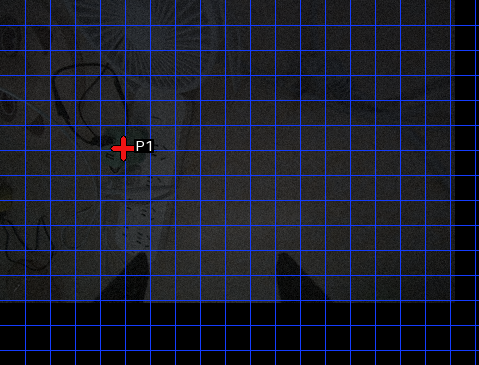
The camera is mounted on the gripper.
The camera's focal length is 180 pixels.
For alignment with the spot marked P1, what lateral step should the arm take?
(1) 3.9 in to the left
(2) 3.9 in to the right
(1)

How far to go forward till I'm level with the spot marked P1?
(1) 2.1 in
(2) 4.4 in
(2)

